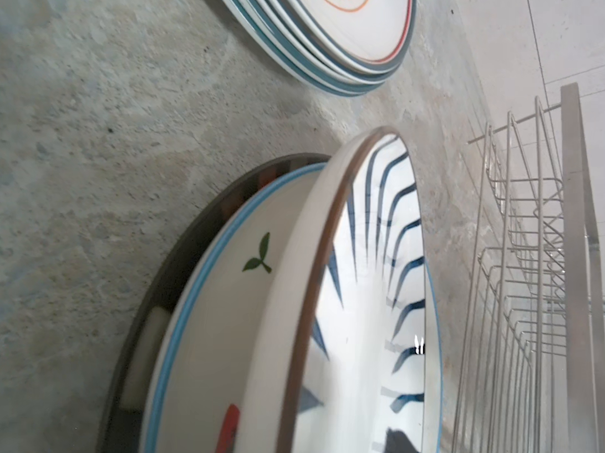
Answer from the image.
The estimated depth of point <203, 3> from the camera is 16.4 centimetres.
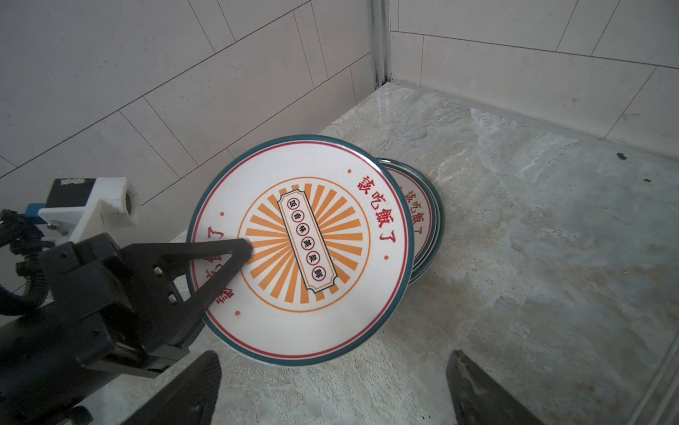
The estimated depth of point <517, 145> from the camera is 33.7 centimetres.
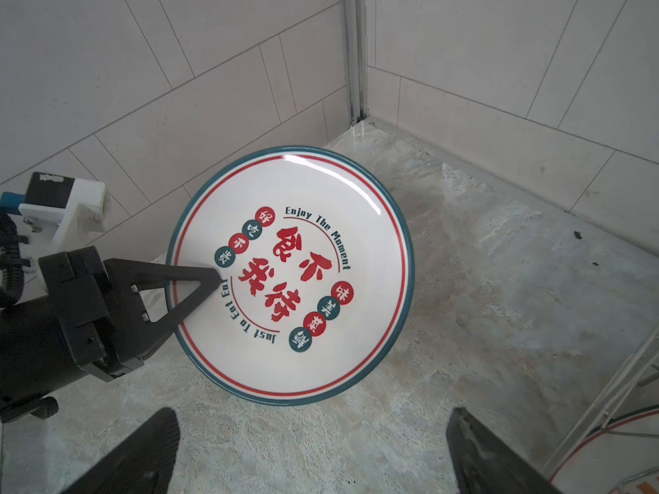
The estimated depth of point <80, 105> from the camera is 34.2 centimetres.
